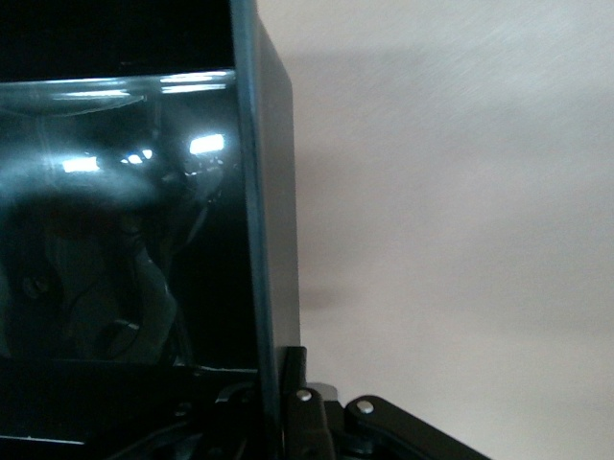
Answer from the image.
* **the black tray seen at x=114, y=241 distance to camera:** 20.5 cm
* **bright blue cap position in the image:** no bright blue cap in this image
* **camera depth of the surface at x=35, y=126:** 19.0 cm
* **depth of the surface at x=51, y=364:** 22.9 cm
